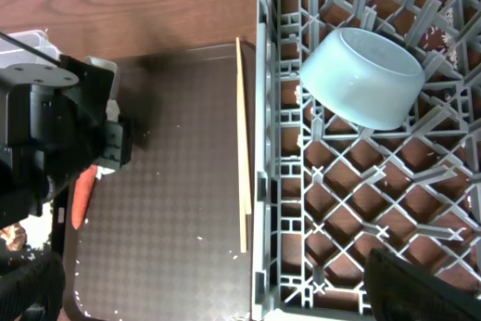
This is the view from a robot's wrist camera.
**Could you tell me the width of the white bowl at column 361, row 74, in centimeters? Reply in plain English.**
To fit around the white bowl at column 361, row 74, the fingers should spread 10.2 centimeters.

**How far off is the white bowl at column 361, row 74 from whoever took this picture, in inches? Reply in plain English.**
The distance from the camera to the white bowl at column 361, row 74 is 10.2 inches.

